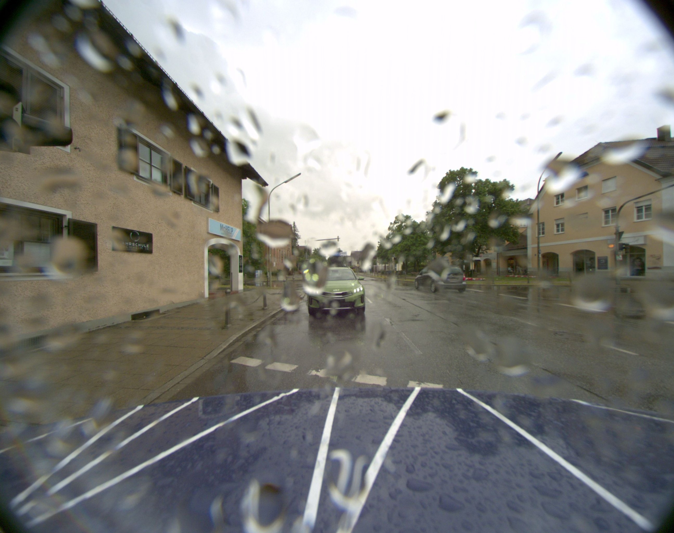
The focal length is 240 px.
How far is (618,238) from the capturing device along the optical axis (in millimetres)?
17454

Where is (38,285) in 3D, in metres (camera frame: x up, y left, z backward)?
(-0.32, 5.64, -4.46)

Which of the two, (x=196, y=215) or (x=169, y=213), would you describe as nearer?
(x=169, y=213)

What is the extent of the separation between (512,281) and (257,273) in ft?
108

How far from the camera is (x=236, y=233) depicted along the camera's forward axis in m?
12.4

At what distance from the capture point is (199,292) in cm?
948

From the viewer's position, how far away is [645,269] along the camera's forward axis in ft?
63.4

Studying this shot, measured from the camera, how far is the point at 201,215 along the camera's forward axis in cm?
962

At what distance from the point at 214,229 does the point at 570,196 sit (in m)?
34.1

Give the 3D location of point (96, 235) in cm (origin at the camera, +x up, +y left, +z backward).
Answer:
(81, 574, -563)

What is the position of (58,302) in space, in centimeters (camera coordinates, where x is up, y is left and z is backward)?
(-68, 575, -486)

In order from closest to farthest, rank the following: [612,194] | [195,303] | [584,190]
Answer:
1. [195,303]
2. [612,194]
3. [584,190]

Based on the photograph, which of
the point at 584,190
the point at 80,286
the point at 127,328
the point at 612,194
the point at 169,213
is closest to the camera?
the point at 80,286

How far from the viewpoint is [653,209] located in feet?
61.6

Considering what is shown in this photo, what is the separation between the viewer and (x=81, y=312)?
5.27m

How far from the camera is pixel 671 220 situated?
58.7 ft

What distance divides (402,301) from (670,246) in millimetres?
23543

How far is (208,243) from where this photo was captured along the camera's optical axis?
33.3ft

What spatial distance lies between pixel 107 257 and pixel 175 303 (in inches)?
108

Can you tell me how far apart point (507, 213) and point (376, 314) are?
2445cm

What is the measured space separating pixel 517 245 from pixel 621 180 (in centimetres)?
1315

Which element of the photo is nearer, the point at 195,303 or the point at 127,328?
the point at 127,328
